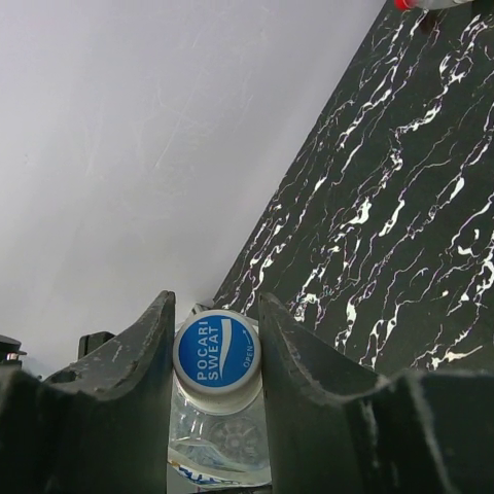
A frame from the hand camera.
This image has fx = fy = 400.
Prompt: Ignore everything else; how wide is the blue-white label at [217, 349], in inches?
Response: 0.9 in

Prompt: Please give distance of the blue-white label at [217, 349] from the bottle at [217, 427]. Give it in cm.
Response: 3.9 cm

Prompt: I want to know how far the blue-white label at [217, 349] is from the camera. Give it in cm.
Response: 12.5 cm

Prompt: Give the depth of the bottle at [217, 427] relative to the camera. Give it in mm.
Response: 144 mm

